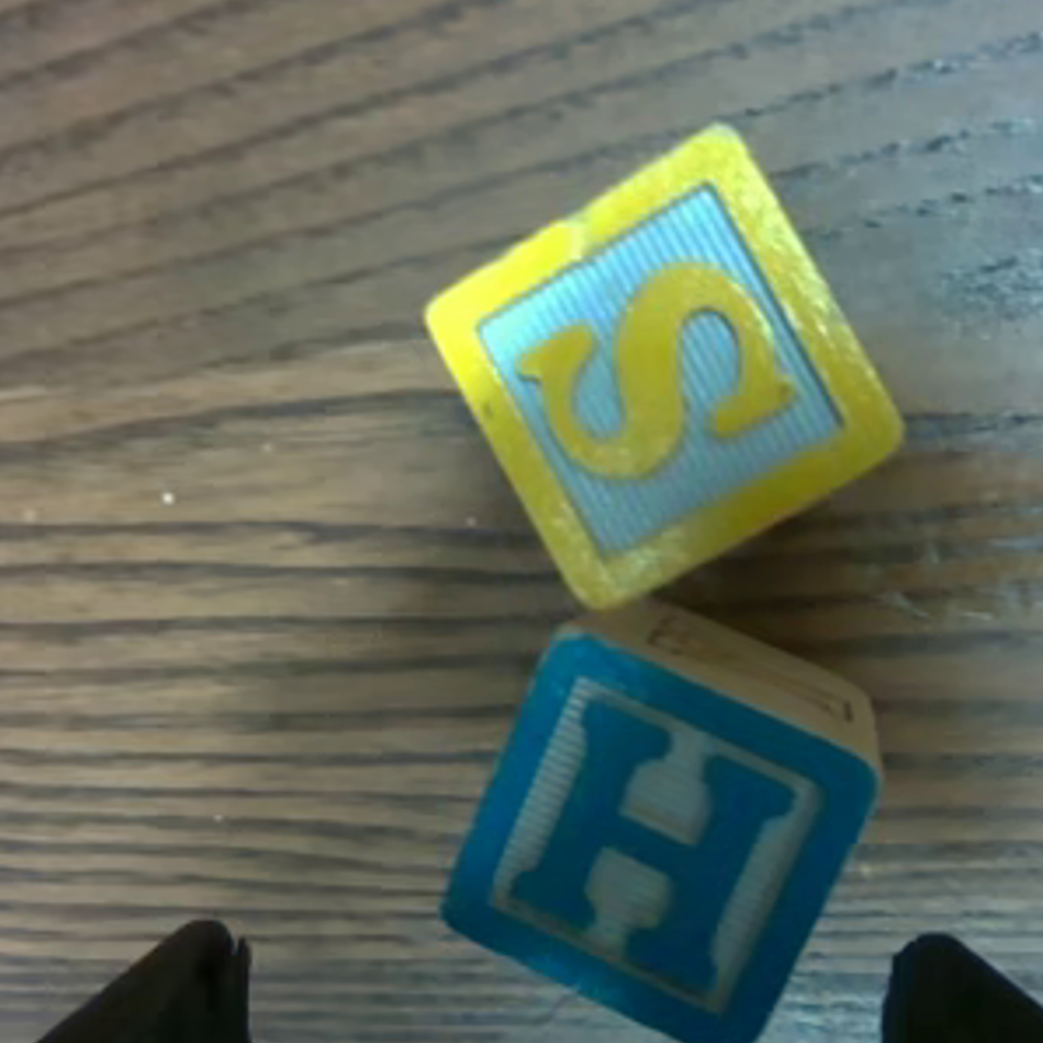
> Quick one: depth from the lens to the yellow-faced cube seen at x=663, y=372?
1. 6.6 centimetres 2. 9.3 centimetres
2
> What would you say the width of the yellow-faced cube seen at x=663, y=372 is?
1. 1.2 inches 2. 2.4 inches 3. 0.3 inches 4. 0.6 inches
1
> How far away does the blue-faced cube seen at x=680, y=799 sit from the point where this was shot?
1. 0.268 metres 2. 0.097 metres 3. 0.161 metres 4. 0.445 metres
2
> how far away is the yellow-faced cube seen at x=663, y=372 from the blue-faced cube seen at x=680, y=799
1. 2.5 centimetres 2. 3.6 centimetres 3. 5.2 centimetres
2
